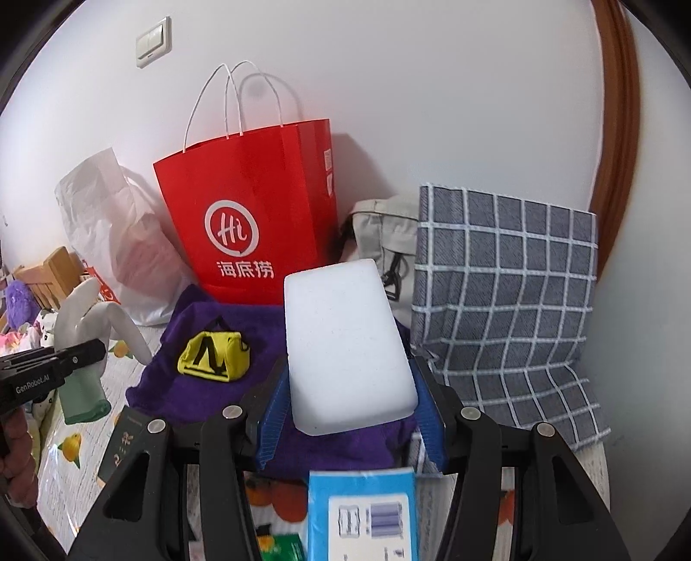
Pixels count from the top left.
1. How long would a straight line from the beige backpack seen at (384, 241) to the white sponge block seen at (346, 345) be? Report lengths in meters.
about 0.230 metres
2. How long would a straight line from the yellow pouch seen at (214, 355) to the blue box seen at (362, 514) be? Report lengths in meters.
about 0.279 metres
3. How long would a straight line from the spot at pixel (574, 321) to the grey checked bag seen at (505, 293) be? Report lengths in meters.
about 0.130 metres
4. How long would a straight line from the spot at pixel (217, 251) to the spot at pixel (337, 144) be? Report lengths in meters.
about 0.234 metres
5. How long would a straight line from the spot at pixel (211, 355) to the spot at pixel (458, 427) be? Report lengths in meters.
about 0.349 metres
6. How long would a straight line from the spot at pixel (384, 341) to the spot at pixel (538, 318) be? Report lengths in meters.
about 0.266 metres
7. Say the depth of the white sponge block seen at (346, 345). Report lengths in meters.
about 0.114 metres
